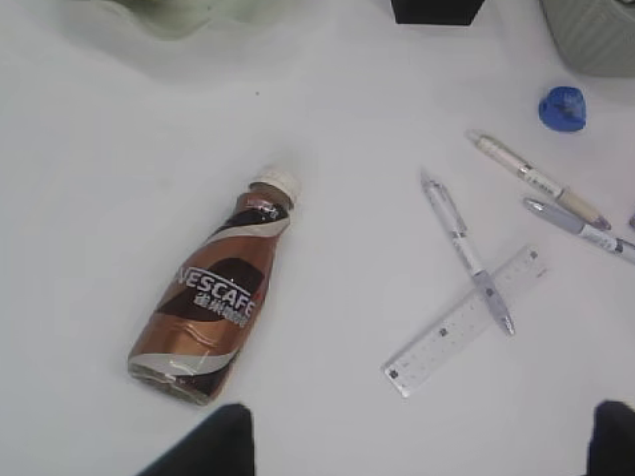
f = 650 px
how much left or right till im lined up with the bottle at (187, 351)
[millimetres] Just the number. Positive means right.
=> -134
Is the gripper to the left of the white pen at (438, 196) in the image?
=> Yes.
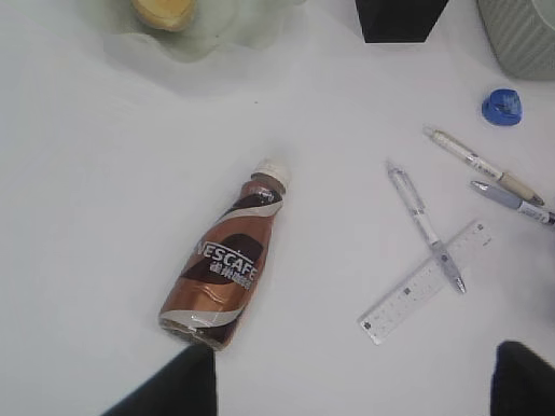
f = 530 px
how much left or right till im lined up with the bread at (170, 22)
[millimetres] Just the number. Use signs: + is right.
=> -159
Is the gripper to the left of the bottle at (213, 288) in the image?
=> No.
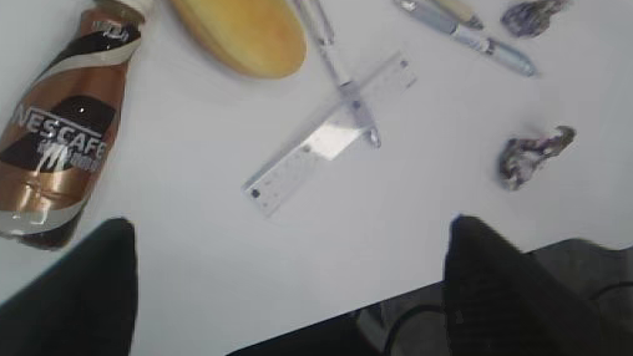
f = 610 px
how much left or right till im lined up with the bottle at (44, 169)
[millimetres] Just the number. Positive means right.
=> -129
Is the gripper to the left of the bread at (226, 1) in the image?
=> No.
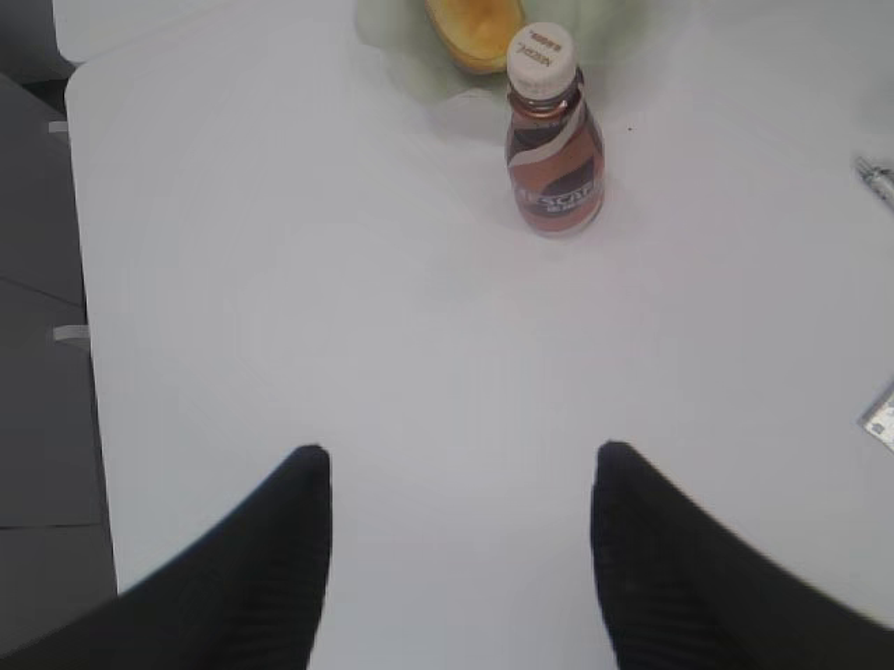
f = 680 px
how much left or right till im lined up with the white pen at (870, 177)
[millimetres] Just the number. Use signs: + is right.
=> +257
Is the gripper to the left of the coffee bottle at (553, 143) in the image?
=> Yes.
